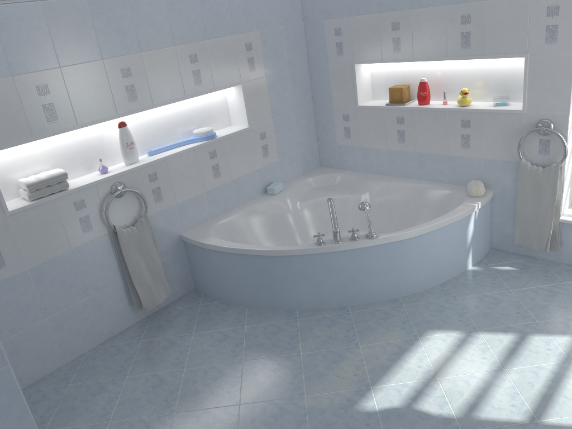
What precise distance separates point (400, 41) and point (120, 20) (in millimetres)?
1862

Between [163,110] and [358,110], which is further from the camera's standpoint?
[358,110]

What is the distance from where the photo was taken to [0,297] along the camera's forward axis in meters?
2.67

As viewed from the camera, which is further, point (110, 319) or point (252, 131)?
point (252, 131)

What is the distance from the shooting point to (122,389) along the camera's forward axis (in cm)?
273

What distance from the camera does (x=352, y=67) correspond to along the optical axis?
3822 millimetres

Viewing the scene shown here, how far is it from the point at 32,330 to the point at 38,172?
905 millimetres

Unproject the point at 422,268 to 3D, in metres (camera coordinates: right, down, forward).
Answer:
(0.87, 0.34, 3.14)

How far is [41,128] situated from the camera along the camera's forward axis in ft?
8.78

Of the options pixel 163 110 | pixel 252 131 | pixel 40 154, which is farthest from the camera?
pixel 252 131

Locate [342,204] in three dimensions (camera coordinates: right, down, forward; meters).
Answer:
(0.45, -0.08, 3.95)

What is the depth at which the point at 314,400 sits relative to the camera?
2.44 metres

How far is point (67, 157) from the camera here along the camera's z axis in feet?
9.82

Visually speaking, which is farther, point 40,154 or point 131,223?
point 131,223

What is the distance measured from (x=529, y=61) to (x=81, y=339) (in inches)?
126

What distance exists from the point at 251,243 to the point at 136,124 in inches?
46.5

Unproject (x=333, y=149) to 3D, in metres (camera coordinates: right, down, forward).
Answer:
(0.41, -0.56, 4.27)

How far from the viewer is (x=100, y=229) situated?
9.92 feet

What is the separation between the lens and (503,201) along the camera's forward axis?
134 inches

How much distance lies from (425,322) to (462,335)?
0.23 meters

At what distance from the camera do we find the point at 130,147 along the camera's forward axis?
315 centimetres

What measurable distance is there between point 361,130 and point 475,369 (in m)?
2.12

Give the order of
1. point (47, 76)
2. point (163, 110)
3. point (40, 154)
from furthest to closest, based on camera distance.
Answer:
point (163, 110) → point (40, 154) → point (47, 76)
